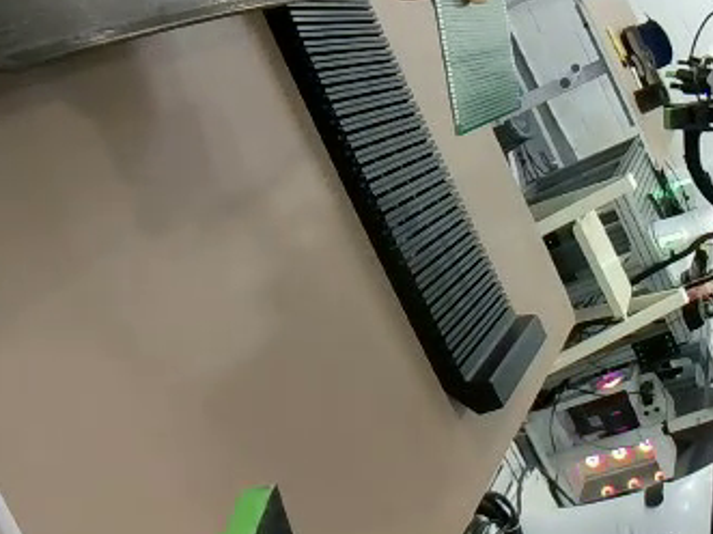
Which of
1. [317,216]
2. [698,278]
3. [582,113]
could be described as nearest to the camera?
[317,216]

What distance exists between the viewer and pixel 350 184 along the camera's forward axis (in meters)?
0.700

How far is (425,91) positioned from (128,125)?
48.6 centimetres

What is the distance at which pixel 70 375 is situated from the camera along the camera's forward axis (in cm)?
40.0

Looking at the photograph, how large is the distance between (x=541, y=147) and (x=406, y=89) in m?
2.672

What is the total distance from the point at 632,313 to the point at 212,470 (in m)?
2.107

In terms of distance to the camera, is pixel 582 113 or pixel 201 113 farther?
pixel 582 113

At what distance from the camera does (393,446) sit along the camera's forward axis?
2.026 ft

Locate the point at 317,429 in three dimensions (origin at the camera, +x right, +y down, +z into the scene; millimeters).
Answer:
(-29, 116, 552)

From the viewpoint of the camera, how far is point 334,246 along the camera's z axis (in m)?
0.653

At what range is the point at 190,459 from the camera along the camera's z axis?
1.468 ft

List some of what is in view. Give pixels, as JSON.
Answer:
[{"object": "board", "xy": [477, 52]}]

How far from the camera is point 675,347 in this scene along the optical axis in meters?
2.887

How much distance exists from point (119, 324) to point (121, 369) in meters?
0.027

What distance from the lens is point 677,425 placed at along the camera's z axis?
2.921 meters

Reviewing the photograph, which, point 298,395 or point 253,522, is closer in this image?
point 253,522

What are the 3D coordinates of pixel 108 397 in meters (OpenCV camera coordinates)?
(-0.138, 0.071, 0.416)

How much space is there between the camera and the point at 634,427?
9.068 feet
